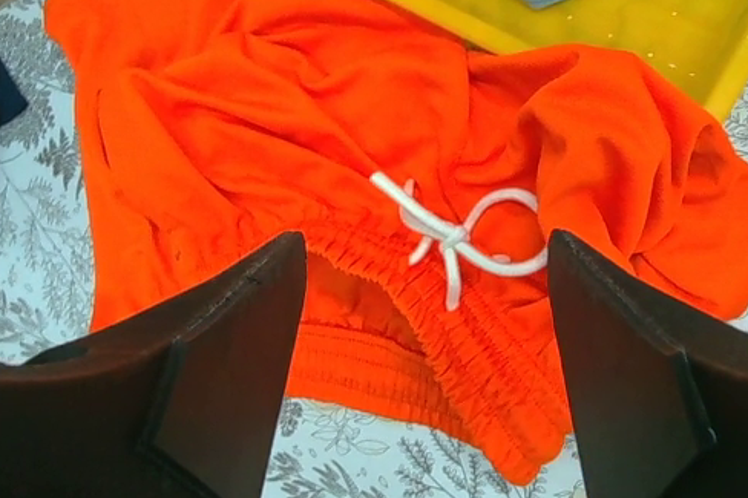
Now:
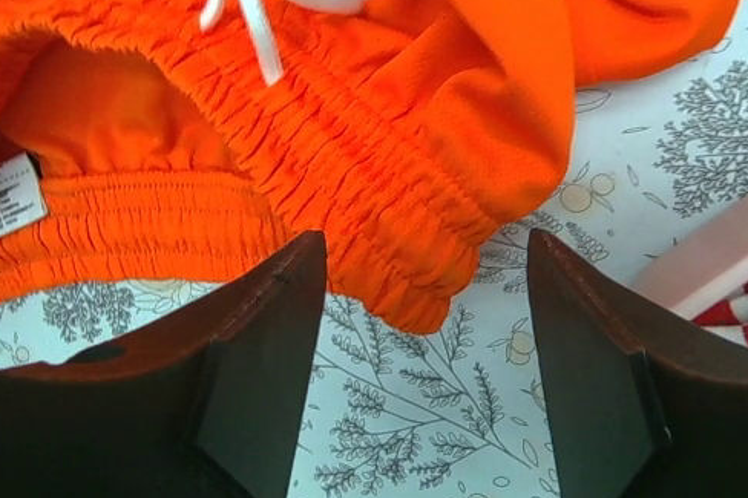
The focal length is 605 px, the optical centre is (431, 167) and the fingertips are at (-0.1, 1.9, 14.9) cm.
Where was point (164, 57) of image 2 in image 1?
[393, 288]
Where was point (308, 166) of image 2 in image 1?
[467, 366]
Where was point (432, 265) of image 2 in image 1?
[539, 446]
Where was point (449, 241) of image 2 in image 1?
[551, 433]
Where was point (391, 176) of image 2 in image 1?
[519, 382]
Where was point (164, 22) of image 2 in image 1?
[387, 256]
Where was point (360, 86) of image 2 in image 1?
[501, 313]
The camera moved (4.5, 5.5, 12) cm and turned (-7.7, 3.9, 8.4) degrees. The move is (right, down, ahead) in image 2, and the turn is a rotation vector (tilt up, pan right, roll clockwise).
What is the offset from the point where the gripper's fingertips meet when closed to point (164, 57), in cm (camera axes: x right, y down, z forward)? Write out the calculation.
In image 1: (393, 288)
Lens distortion: small
Without the rotation = (393, 288) rotated by (7.7, -3.9, -8.4) degrees = (365, 213)
Shift in x = 365 - 164 = 201 px
Pixels from centre = 365 - 431 = -66 px
Depth = (focal length × move right - pixels from centre × move ahead) / shift = (605 × 4.5 - (-66) × 12) / 201 = (2722.5 - (-792)) / 201 = 3514.5 / 201 = 17.5 cm
Right of the camera = (x - centre x) × depth / focal length = (164 - 431) × 17.5 / 605 = -7.7 cm
Down from the camera = (y - centre y) × depth / focal length = (57 - 167) × 17.5 / 605 = -3.2 cm
Offset = (right, down, depth) - fingertips = (-7.7, -3.2, 17.5) - (-0.1, 1.9, 14.9) = (-7.6, -5.1, 2.6) cm
Is that point where the fingertips would close? no
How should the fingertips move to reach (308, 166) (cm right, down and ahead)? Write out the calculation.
In image 1: (467, 366)
Lens distortion: small
Without the rotation = (467, 366) rotated by (7.7, -3.9, -8.4) degrees = (447, 275)
Shift in x = 447 - 308 = 139 px
Pixels from centre = 447 - 431 = 16 px
Depth = (focal length × move right - pixels from centre × move ahead) / shift = (605 × 4.5 - 16 × 12) / 139 = (2722.5 - 192) / 139 = 2530.5 / 139 = 18.2 cm
Right of the camera = (x - centre x) × depth / focal length = (308 - 431) × 18.2 / 605 = -3.7 cm
Down from the camera = (y - centre y) × depth / focal length = (166 - 167) × 18.2 / 605 = 0.0 cm
Offset = (right, down, depth) - fingertips = (-3.7, 0.0, 18.2) - (-0.1, 1.9, 14.9) = (-3.6, -1.9, 3.3) cm
Is that point where the fingertips would close? no
